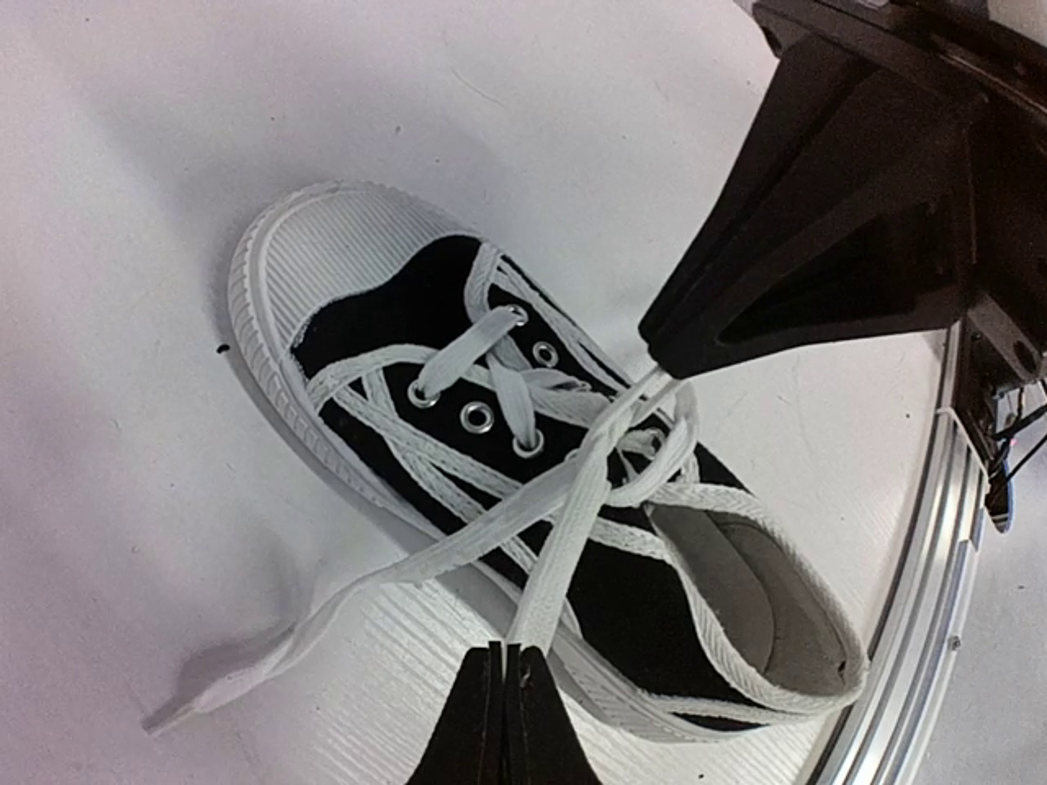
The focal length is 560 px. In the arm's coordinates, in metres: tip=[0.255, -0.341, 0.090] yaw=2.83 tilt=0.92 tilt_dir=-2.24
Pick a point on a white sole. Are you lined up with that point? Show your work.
White sole: at (583, 671)
Where the gripper would land if lowered straight down: (401, 635)
Gap right in the image ~ 0.045 m
Gap up in the image ~ -0.010 m
Image right, in the arm's axes = (cos(yaw), sin(yaw)) = (cos(2.83), sin(2.83)) = (-0.952, 0.307)
Image up, in the arm's axes = (-sin(yaw), cos(yaw)) = (-0.307, -0.952)
Move = gap right * image right + gap up * image up = 0.045 * (-0.952, 0.307) + (-0.010) * (-0.307, -0.952) = (-0.040, 0.023) m
New position = tip + move = (0.255, -0.341) + (-0.040, 0.023) = (0.215, -0.318) m
Length of the move = sqrt((-0.040)**2 + 0.023**2) = 0.046 m
Lined up (within 0.02 m)? 0.046 >= 0.02, so no
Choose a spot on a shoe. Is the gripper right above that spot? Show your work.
Shoe: at (404, 347)
Where the gripper would land if lowered straight down: (401, 635)
Gap right in the image ~ -0.014 m
Gap up in the image ~ 0.080 m
Image right, in the arm's axes = (cos(yaw), sin(yaw)) = (cos(2.83), sin(2.83)) = (-0.952, 0.307)
Image up, in the arm's axes = (-sin(yaw), cos(yaw)) = (-0.307, -0.952)
Move = gap right * image right + gap up * image up = -0.014 * (-0.952, 0.307) + 0.080 * (-0.307, -0.952) = (-0.011, -0.080) m
New position = tip + move = (0.255, -0.341) + (-0.011, -0.080) = (0.244, -0.421) m
Length of the move = sqrt((-0.011)**2 + (-0.080)**2) = 0.081 m
Lined up (within 0.02 m)? 0.081 >= 0.02, so no
